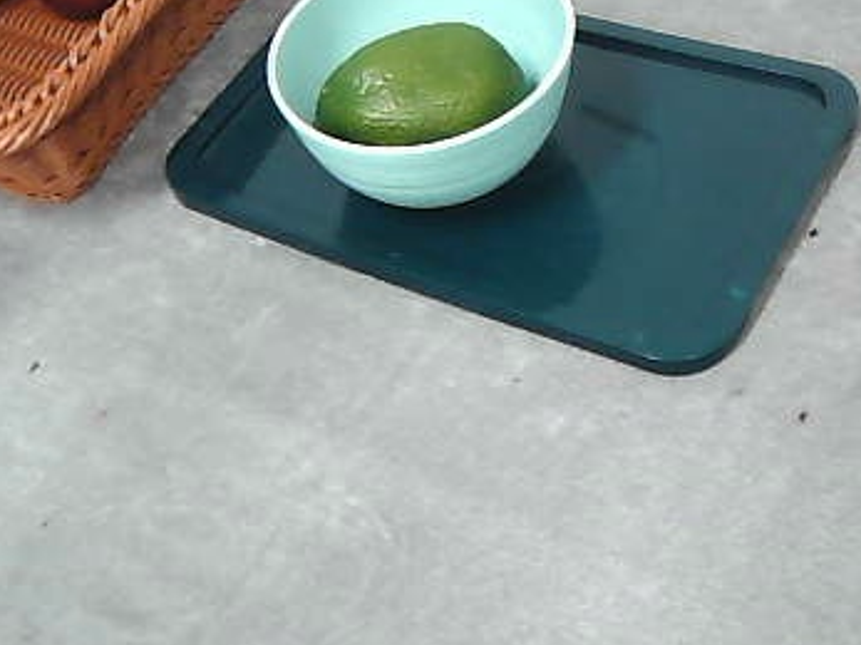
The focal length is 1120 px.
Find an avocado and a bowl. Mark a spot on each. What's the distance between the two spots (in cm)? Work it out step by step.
Avocado: at (418, 85), depth ≈ 42.9 cm
Bowl: at (442, 174), depth ≈ 41.6 cm
Offset in the image plane ≈ 3.9 cm
Depth offset = 42.9 − 41.6 = 1.3 cm
Straight-line distance = √(offset in the image plane² + depth offset²) = √(3.9² + 1.3²) = 4.1 cm
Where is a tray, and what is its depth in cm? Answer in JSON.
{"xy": [688, 194], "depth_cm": 44.3}
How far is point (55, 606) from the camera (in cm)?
39.0
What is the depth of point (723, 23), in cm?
49.7
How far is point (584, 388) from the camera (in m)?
0.406
